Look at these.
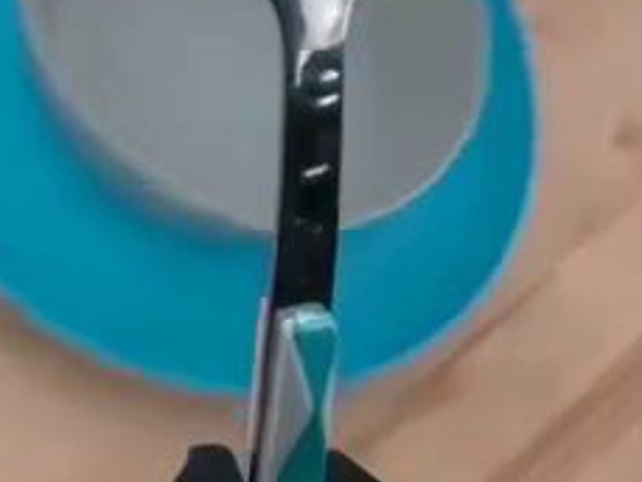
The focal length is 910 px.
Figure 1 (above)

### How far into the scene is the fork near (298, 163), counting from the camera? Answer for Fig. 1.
9.6 centimetres

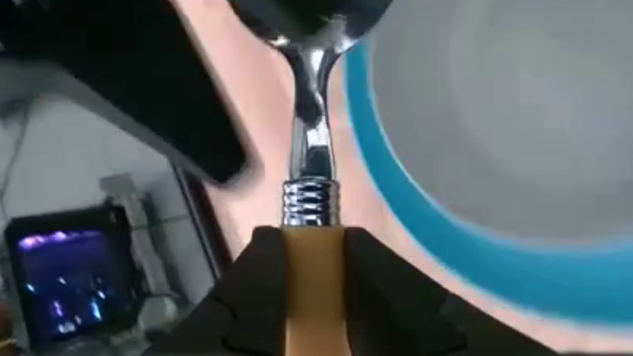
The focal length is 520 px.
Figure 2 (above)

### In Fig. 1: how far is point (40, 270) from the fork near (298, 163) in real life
21.1 centimetres

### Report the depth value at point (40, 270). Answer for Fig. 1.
28.6 centimetres

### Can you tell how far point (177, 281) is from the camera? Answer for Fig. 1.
31.2 centimetres

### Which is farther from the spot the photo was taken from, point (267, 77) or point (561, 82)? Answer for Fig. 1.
point (561, 82)

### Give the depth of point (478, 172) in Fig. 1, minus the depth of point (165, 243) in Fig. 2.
-202.9 centimetres

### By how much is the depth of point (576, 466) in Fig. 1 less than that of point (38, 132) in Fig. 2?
321.2 centimetres

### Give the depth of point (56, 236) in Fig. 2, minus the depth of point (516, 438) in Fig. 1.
184.7 centimetres

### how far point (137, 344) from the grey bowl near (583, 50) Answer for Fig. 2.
254.6 centimetres

